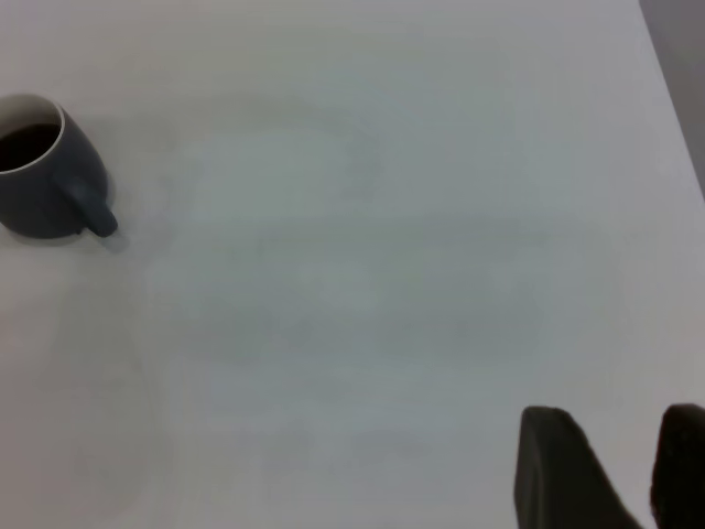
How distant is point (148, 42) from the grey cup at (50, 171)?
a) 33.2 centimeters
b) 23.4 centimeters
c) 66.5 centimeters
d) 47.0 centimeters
b) 23.4 centimeters
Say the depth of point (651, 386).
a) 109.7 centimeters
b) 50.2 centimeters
b) 50.2 centimeters
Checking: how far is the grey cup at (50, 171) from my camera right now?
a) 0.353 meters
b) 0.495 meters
b) 0.495 meters
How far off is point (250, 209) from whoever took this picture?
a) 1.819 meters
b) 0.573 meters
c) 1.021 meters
b) 0.573 meters
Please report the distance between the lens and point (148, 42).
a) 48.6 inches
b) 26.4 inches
b) 26.4 inches
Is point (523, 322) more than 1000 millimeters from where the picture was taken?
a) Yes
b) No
b) No
